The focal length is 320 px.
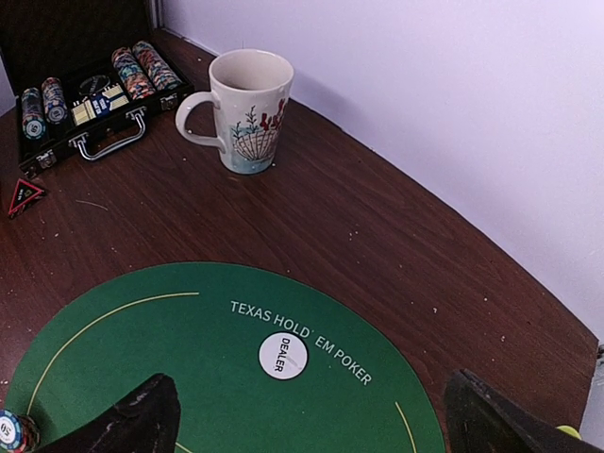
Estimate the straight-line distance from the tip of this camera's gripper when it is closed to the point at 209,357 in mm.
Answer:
228

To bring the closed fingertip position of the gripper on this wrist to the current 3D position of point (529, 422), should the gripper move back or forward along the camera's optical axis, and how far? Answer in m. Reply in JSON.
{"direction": "back", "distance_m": 0.038}

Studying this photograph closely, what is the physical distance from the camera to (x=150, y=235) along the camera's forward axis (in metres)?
0.34

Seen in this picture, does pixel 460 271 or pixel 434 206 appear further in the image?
pixel 434 206

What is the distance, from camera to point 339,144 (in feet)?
1.55

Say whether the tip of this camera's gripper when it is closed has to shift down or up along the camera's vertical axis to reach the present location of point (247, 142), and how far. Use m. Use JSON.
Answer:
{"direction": "up", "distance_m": 0.149}

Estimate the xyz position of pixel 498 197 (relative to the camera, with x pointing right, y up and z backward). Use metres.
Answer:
(0.269, 0.036, -0.392)

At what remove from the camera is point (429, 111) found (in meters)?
0.39

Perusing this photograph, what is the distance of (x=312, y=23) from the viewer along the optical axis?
411mm

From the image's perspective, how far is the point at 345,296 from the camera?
34.7cm

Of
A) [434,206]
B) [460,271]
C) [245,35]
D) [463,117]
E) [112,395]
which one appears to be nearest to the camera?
[112,395]

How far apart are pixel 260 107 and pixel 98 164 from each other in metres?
0.26

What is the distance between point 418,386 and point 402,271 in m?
0.14

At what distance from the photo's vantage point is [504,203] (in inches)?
15.34

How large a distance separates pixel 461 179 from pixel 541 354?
28.0cm

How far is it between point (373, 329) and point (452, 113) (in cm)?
28.5

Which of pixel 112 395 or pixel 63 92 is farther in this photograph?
pixel 63 92

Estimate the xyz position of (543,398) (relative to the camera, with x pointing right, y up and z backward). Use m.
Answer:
(0.321, -0.237, -0.306)

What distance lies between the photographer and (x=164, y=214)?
0.36 metres

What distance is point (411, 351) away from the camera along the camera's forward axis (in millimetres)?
324

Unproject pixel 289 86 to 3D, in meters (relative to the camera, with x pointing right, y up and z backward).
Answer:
(-0.018, 0.146, -0.319)

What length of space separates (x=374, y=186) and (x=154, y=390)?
39.9cm

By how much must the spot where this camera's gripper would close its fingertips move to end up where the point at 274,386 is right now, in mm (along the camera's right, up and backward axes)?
(-32, -102, -190)

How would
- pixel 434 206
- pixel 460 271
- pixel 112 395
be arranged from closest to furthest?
pixel 112 395
pixel 460 271
pixel 434 206

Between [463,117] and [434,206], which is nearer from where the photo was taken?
[463,117]

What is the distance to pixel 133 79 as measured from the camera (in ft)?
1.40

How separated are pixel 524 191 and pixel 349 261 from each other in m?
0.26
